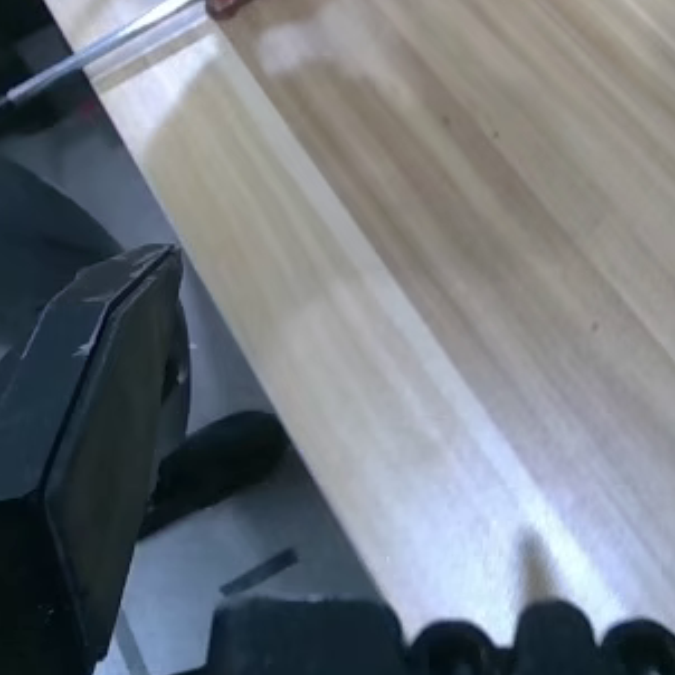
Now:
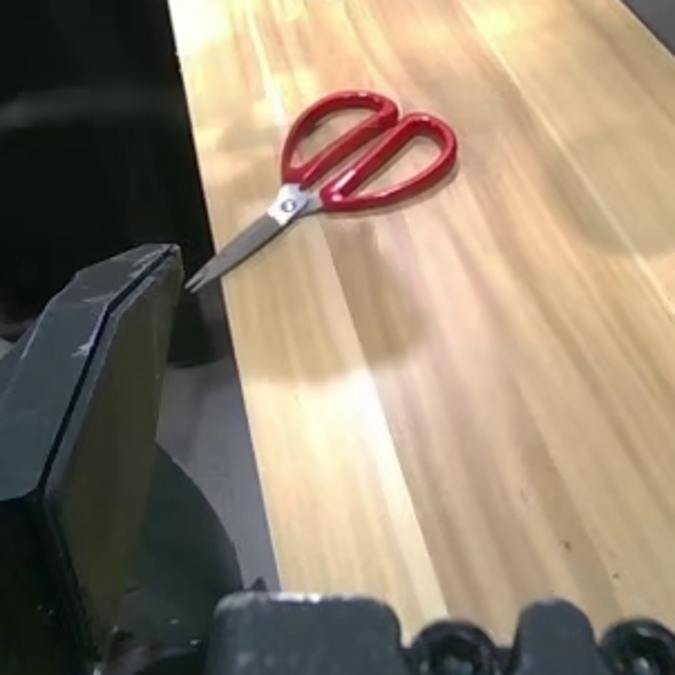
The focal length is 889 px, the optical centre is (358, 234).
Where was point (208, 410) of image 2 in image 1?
[68, 165]
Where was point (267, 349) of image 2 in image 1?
[98, 15]
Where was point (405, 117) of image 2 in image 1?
out of view
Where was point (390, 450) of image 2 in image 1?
[253, 75]
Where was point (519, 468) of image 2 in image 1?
[384, 58]
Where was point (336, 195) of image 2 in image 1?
out of view
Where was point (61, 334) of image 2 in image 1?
on the gripper
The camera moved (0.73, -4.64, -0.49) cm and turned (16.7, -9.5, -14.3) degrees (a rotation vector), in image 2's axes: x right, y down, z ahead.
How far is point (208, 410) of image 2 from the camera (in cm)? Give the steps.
Match in image 1: (68, 165)
Lens distortion: small
Corrected for the turn = (68, 165) rotated by (-16.7, 9.5, 14.3) degrees = (215, 372)
Shift in y = 372 − 410 = -38 px
Pixels from centre = 372 − 234 = 138 px
Depth = (focal length × move down − pixels from centre × move ahead) / shift = (889 × (-4.64) − 138 × (-0.49)) / (-38) = (-4124.96 − (-67.62)) / (-38) = -4057.34 / (-38) = 106.8 cm
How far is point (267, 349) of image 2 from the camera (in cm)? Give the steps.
Match in image 1: (98, 15)
Lens distortion: small
Corrected for the turn = (98, 15) rotated by (-16.7, 9.5, 14.3) degrees = (284, 243)
Shift in y = 243 − 349 = -106 px
Pixels from centre = 243 − 234 = 9 px
Depth = (focal length × move down − pixels from centre × move ahead) / shift = (889 × (-4.64) − 9 × (-0.49)) / (-106) = (-4124.96 − (-4.41)) / (-106) = -4120.55 / (-106) = 38.9 cm
